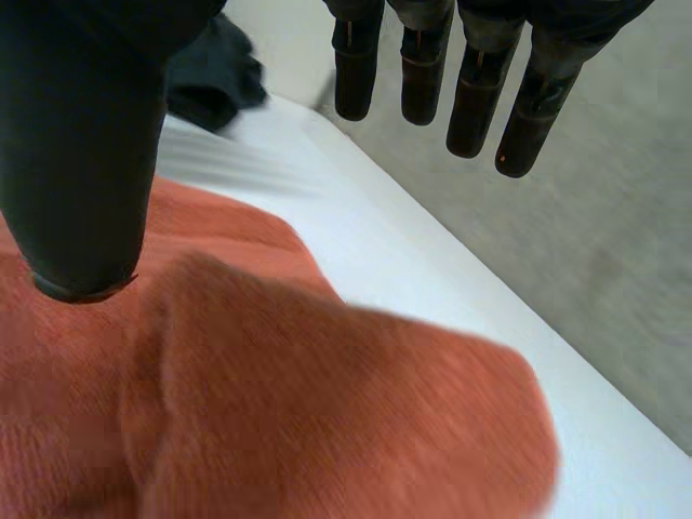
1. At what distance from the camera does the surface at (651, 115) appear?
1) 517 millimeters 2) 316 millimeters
1
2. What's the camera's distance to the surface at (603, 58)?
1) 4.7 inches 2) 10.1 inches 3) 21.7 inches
3
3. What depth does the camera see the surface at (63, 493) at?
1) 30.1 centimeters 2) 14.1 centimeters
2
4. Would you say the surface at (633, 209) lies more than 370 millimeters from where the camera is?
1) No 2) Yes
2
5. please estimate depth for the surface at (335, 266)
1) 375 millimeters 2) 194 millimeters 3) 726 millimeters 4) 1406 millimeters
1
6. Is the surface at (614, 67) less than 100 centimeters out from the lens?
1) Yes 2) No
1
